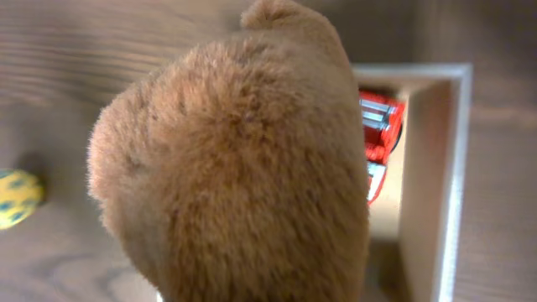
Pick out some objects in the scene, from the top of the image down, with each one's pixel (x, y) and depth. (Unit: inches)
red toy car: [382, 115], 7.4 in
yellow spotted ball: [21, 192], 12.2 in

